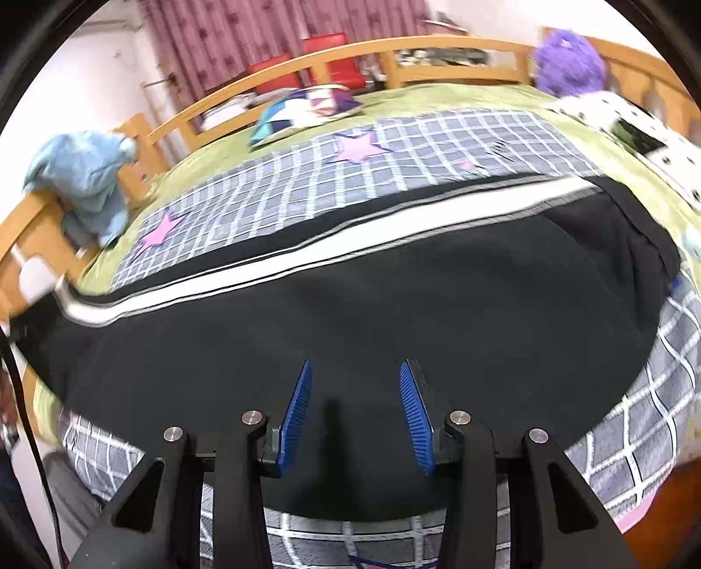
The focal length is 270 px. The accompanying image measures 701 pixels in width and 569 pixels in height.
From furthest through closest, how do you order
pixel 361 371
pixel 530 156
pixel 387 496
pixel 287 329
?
pixel 530 156 → pixel 287 329 → pixel 361 371 → pixel 387 496

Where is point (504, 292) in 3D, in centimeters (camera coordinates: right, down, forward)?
(10.6, -0.4, 17.5)

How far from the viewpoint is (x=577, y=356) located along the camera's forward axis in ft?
0.420

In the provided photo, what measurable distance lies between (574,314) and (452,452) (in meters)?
0.152

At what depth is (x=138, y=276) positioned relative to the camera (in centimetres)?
39.0

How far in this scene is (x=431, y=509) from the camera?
0.113m

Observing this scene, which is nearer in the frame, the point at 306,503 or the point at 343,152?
the point at 306,503

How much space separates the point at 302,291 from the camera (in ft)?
0.773

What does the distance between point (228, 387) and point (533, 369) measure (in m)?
0.221

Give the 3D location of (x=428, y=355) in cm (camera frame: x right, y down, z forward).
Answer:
(4.6, 3.7, 16.8)

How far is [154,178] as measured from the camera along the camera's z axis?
36.83 inches

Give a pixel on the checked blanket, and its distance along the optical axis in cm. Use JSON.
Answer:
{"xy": [394, 158], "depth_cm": 40.5}

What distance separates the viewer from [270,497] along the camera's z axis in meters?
0.133

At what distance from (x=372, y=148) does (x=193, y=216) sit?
1.254 ft

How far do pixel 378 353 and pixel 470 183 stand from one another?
0.653 feet

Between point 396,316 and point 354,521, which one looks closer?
point 354,521

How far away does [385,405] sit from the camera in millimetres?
158

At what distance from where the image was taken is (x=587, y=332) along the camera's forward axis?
0.133 m
